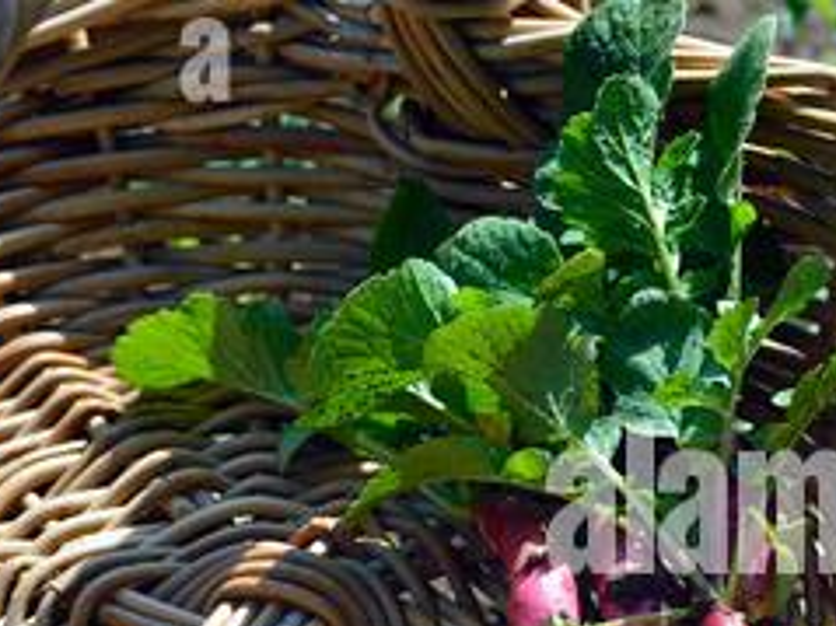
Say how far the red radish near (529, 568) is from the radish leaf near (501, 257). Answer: 0.3 feet
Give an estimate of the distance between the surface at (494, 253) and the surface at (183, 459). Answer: 0.5 feet
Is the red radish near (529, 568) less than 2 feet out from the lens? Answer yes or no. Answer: no
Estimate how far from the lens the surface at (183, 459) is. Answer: 4.2 feet
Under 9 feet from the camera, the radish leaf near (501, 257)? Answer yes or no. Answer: yes
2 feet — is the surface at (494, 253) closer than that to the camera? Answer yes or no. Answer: no
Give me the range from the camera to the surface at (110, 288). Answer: 4.3 feet
